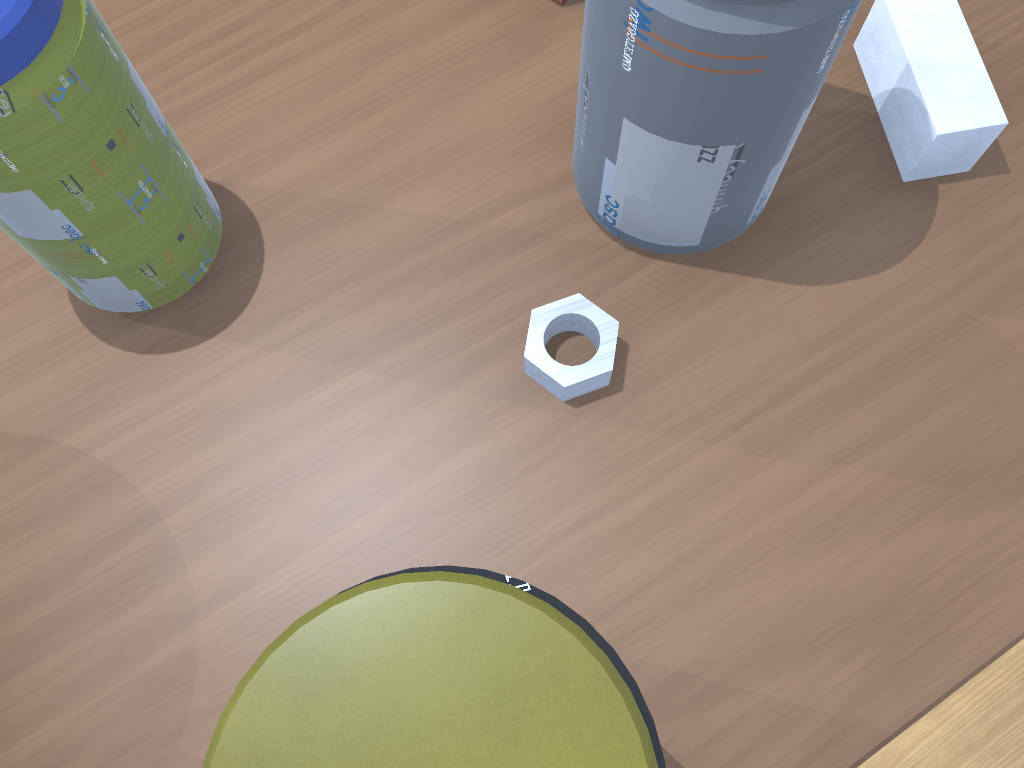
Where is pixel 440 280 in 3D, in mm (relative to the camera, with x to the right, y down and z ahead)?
(-28, -40, 357)

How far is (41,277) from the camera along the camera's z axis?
0.361m

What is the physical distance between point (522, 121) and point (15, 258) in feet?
0.692

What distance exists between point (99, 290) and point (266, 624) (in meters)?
0.134

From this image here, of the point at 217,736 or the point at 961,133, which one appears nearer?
the point at 217,736

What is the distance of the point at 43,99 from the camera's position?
0.243 meters

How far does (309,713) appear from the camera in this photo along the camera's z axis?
16.3 cm

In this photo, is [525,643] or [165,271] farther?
[165,271]

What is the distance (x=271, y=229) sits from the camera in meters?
0.366

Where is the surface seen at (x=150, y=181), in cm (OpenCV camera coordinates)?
(-11.8, -6.6, 29.8)

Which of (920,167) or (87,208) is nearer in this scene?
(87,208)

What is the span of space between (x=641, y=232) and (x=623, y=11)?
0.343 ft

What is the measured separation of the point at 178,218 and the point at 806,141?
0.247 meters

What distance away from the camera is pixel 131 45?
39.7cm

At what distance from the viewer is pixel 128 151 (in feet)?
0.923

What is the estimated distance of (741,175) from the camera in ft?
0.995

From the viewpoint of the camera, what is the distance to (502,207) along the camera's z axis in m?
0.367
